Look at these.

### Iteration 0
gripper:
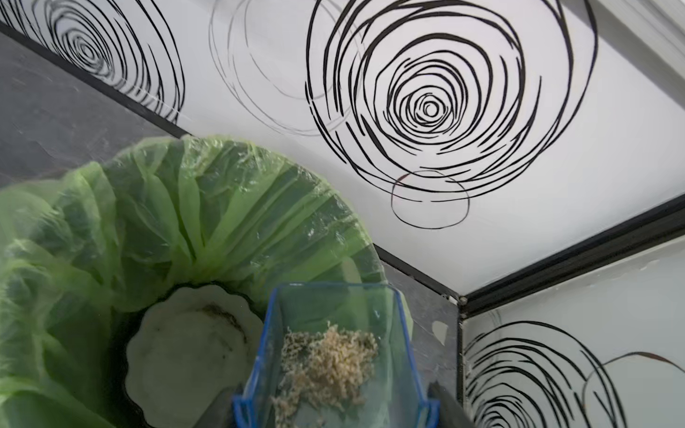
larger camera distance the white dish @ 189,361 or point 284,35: Point 284,35

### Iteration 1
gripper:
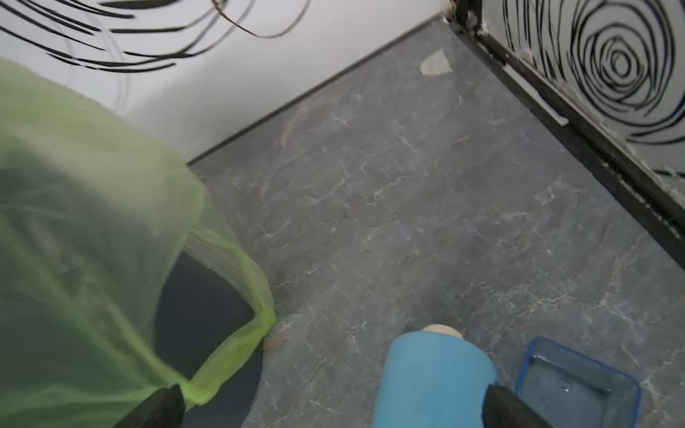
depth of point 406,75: 0.370 m

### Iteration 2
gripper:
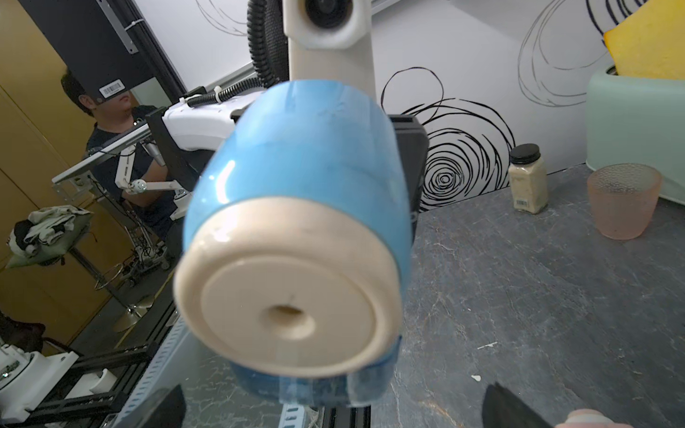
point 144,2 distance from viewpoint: 0.604 m

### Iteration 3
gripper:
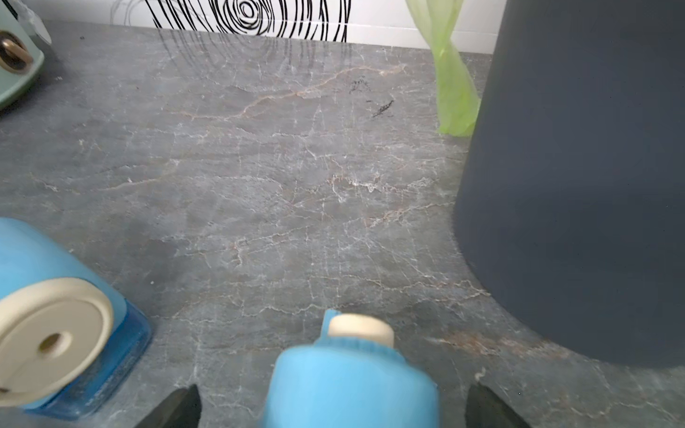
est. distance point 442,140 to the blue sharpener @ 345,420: 0.244 m
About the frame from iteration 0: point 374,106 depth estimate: 0.418 m
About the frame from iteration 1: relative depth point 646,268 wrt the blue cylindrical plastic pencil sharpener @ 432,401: 0.069 m
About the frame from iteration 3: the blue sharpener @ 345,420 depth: 0.082 m
